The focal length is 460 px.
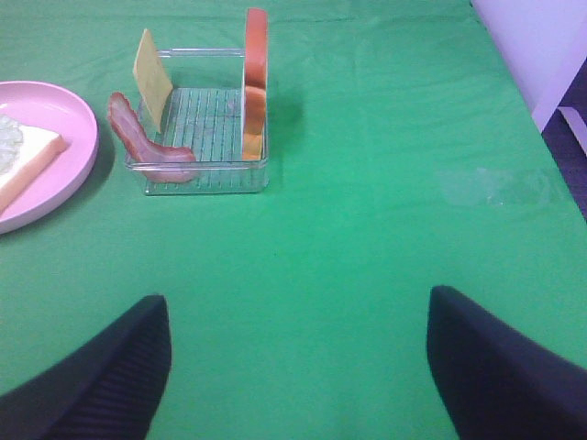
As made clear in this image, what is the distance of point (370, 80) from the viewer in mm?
585

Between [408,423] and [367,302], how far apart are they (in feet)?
0.309

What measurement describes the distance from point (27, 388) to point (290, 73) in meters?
0.552

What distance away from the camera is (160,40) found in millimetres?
628

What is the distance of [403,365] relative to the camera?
352mm

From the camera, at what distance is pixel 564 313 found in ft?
1.260

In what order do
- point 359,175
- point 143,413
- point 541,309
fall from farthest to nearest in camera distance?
point 359,175 → point 541,309 → point 143,413

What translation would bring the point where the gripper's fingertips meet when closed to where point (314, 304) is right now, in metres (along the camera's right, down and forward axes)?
(0.017, 0.053, 0.262)

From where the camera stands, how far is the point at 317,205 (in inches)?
17.72

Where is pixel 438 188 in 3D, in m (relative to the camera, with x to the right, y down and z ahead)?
(0.149, -0.015, 0.470)

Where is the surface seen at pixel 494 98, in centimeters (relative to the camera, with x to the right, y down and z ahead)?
(24.8, -12.9, 56.9)

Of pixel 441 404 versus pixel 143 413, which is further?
pixel 441 404

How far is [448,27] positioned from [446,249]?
15.71 inches

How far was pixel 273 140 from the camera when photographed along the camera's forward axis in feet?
1.668

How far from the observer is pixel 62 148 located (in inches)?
18.80

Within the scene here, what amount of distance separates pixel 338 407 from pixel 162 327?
256mm

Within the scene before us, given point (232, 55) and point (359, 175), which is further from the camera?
point (232, 55)

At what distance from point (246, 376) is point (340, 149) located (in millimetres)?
261

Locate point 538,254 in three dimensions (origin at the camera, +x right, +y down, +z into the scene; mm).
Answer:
(224, 46, 422)

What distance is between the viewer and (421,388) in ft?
1.119

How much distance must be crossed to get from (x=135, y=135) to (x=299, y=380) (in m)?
0.257

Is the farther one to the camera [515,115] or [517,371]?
[515,115]

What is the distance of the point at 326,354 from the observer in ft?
1.165

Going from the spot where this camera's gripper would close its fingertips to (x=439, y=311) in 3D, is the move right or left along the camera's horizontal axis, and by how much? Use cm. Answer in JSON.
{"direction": "right", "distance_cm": 3.5}

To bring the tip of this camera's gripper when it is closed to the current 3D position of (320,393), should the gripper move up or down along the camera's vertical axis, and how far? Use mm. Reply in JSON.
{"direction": "down", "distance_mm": 108}

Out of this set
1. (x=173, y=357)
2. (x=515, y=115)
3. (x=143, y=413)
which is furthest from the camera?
(x=515, y=115)

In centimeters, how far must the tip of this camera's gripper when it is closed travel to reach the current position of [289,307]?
26.5
